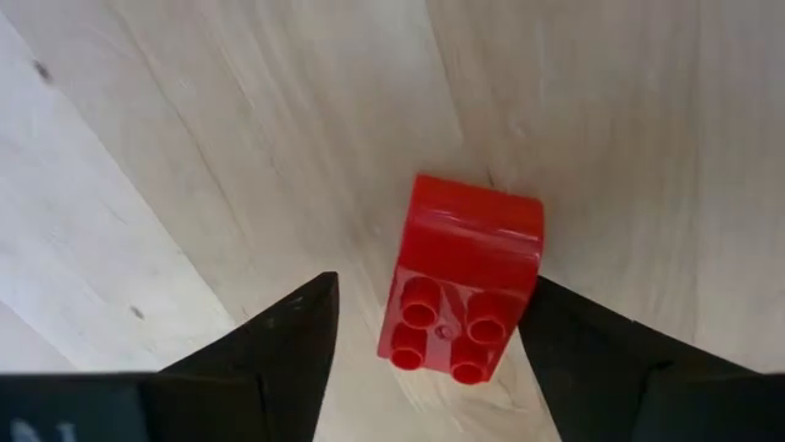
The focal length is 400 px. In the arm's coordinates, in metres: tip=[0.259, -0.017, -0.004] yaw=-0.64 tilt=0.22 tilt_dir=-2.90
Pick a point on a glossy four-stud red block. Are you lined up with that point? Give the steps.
Glossy four-stud red block: pixel (465, 285)
Where the gripper would land: (432, 294)
Error right in the picture ≈ 0.008 m
Error up in the picture ≈ 0.014 m
Picture right, in the arm's axes = (cos(yaw), sin(yaw)) = (cos(-0.64), sin(-0.64)) = (0.802, -0.597)
Picture up, in the arm's axes = (-sin(yaw), cos(yaw)) = (0.597, 0.802)
Move = error right × picture right + error up × picture up = 0.008 × (0.802, -0.597) + 0.014 × (0.597, 0.802) = (0.015, 0.006) m
Goal = tip + move = (0.259, -0.017) + (0.015, 0.006) = (0.274, -0.011) m
Distance to move = √(0.015² + 0.006²) = 0.016 m
Lined up (within 0.02 m)? 0.016 < 0.02, so yes
